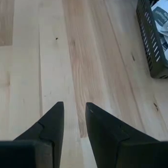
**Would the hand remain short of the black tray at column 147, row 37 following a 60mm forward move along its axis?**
Yes.

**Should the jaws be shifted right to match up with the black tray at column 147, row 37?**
Yes.

